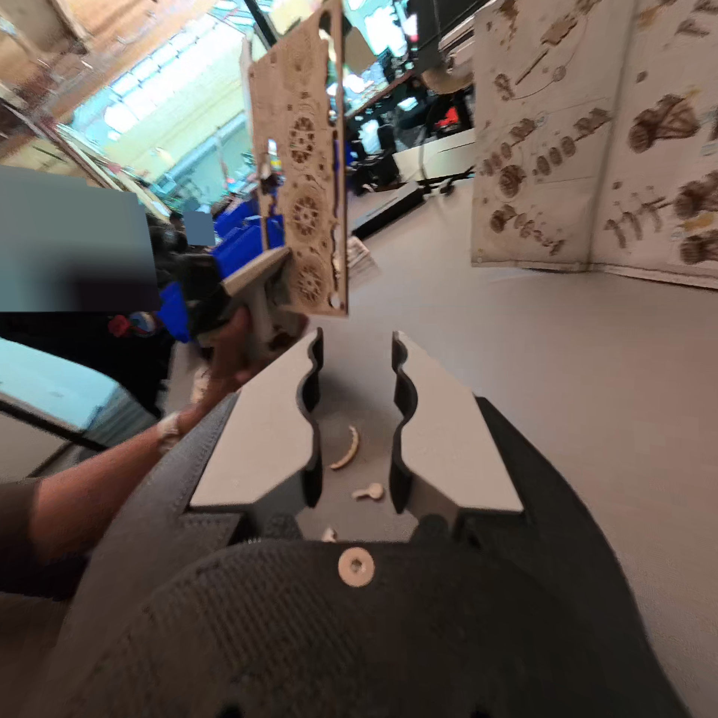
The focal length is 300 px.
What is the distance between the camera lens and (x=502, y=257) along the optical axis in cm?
25.4

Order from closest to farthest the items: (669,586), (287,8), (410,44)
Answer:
(669,586) → (410,44) → (287,8)

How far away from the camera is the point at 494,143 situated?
0.732 ft

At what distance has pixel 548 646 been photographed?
42 millimetres

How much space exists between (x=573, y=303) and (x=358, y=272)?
286mm

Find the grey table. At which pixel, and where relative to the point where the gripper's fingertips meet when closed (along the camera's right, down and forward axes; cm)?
(524,369), offset (10.7, 2.1, 4.1)

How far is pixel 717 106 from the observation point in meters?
0.142

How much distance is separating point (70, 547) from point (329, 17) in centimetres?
45.4

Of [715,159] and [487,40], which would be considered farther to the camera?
[487,40]

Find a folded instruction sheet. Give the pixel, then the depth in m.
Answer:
(602, 136), 0.179 m

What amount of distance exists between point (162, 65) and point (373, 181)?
21.561 feet

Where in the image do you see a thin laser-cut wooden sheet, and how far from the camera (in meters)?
(307, 186), 0.194 meters

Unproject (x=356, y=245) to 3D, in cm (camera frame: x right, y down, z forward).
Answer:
(-0.4, -17.6, 46.8)

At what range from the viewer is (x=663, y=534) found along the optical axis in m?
0.117

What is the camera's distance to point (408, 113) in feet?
8.467

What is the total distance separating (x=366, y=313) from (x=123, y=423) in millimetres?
3688

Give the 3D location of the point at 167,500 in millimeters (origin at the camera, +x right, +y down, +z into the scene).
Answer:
(-40, 30, 64)

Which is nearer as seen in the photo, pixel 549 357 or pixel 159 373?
pixel 549 357

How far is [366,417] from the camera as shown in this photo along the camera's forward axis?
0.242 meters

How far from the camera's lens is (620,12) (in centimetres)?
15.4
